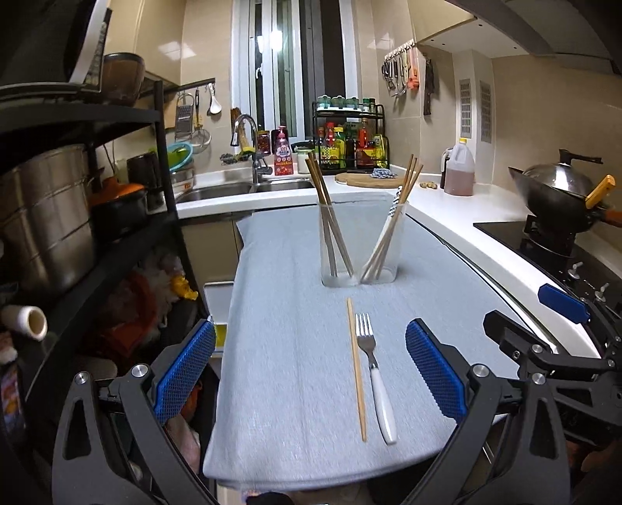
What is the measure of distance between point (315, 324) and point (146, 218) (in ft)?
2.188

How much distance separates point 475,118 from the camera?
745 mm

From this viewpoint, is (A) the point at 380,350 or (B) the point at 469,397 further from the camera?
(A) the point at 380,350

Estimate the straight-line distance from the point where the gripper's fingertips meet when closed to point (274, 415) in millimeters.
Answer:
167

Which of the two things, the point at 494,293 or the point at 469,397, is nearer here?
the point at 469,397

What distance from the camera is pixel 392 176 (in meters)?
1.027

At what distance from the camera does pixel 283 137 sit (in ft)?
3.963

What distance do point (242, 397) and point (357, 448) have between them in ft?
0.461

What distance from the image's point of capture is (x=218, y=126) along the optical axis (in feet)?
3.791

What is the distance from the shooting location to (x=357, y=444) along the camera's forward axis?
17.7cm

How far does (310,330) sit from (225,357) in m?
0.129

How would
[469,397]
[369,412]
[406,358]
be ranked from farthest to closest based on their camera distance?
[406,358] > [369,412] > [469,397]

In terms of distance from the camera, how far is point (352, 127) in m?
1.217

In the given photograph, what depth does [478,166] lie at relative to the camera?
0.839m

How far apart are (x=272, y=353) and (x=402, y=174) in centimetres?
109.4

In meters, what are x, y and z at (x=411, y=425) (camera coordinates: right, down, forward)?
(0.106, 0.183, 0.187)

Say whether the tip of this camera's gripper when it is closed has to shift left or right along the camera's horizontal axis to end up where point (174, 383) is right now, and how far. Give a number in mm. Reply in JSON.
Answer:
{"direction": "left", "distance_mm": 49}

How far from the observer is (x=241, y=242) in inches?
35.03

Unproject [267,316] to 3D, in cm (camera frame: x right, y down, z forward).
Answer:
(-7.0, 10.0, 36.3)

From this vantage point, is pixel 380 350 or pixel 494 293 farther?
pixel 494 293

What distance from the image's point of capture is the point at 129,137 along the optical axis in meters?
0.843

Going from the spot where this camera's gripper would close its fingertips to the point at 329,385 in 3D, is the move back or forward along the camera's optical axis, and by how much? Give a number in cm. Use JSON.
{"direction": "forward", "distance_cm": 11.8}

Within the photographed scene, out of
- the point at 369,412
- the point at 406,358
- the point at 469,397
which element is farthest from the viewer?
the point at 406,358

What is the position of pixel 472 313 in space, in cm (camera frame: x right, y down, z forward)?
(27.3, 10.2, 32.8)

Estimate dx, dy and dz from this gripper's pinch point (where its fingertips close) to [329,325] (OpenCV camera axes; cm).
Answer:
(2.6, 7.3, 20.9)

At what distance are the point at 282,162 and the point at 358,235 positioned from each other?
1.007m

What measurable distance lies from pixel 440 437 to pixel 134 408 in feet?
0.875
